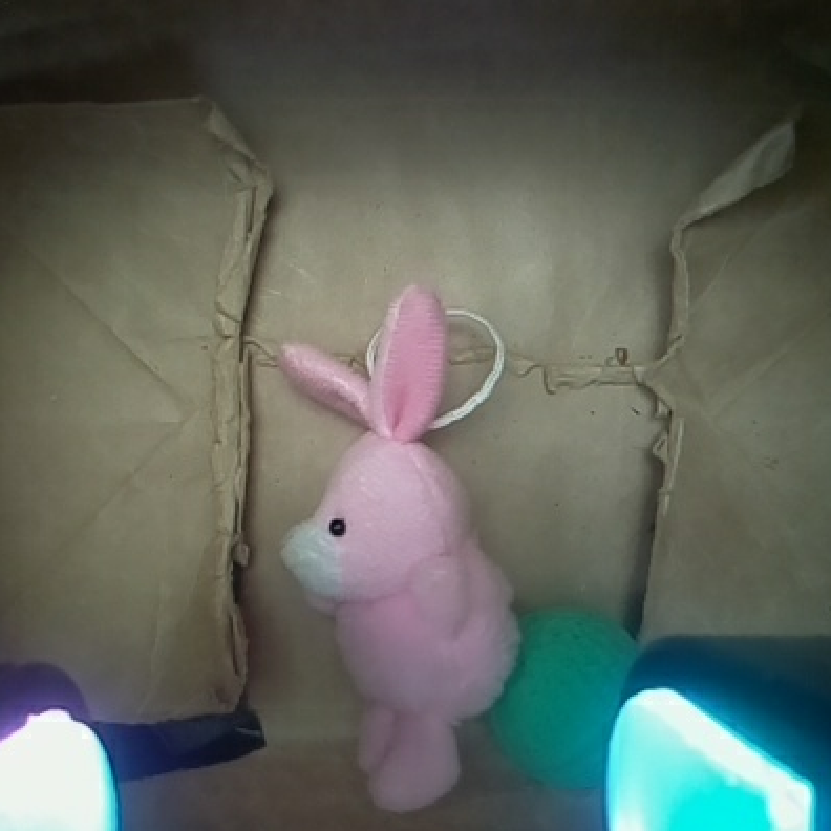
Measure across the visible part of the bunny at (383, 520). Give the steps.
Actual size ≈ 9.2 cm
Edge pixels: (348, 367), (447, 790)
Apparent size = √((447 - 348)² + (790 - 367)²) = 434 px
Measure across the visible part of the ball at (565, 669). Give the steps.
Actual size ≈ 3.8 cm
Edge pixels: (538, 779), (581, 610)
Apparent size = √((581 - 538)² + (779 - 610)²) = 174 px
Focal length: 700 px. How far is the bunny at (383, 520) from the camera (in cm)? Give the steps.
Depth = focal length × actual size / apparent size = 700 × 9.2 / 434 = 14.8 cm
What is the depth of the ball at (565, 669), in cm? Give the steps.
Depth = focal length × actual size / apparent size = 700 × 3.8 / 174 = 15.3 cm
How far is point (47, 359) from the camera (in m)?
0.168
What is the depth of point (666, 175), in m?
0.159
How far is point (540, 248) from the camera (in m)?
0.163
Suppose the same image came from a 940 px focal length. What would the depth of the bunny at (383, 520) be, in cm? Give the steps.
Depth = focal length × actual size / apparent size = 940 × 9.2 / 434 = 19.9 cm
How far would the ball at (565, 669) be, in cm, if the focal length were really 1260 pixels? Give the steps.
Depth = focal length × actual size / apparent size = 1260 × 3.8 / 174 = 27.5 cm
